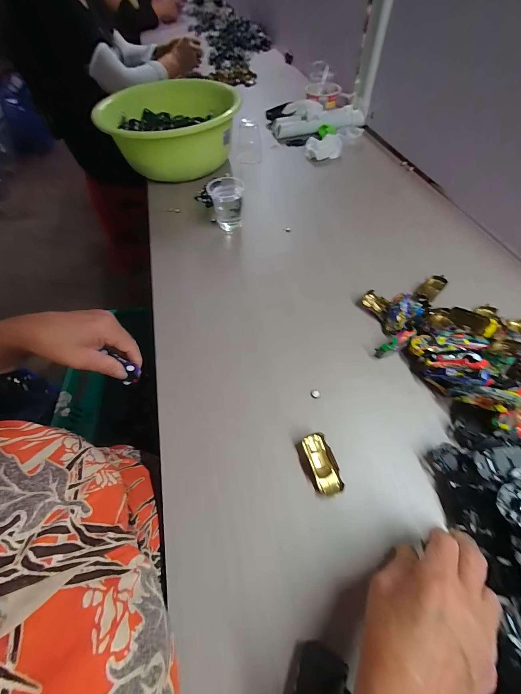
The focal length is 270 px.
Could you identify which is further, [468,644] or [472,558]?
[472,558]

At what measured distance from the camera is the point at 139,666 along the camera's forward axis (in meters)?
0.167

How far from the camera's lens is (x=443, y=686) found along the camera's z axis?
0.530 feet

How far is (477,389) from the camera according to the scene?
296 millimetres

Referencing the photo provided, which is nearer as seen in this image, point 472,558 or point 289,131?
point 472,558

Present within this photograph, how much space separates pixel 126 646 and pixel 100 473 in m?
0.124

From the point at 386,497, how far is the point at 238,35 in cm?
150.3

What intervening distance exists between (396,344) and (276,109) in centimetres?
75.9

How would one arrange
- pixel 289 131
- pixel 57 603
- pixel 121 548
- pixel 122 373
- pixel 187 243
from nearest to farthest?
pixel 57 603 < pixel 121 548 < pixel 122 373 < pixel 187 243 < pixel 289 131

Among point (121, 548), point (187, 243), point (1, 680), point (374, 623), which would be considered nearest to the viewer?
point (1, 680)

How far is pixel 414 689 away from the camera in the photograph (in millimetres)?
161

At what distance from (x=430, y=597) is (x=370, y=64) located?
100.1 centimetres

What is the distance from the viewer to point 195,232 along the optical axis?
55.0 cm

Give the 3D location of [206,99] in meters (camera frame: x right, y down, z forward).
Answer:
(-0.132, -0.603, 0.649)

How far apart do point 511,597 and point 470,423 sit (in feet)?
0.499

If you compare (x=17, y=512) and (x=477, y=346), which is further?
(x=477, y=346)

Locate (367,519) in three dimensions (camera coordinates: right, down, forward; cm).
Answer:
(11.1, 17.9, 27.7)

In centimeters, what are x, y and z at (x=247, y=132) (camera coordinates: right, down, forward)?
(-3.0, -49.4, 61.3)

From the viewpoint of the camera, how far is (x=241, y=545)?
0.911 ft

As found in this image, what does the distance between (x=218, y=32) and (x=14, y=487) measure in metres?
1.614

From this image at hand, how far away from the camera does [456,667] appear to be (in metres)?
0.165

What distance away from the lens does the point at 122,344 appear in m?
0.315

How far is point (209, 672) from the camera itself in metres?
0.229
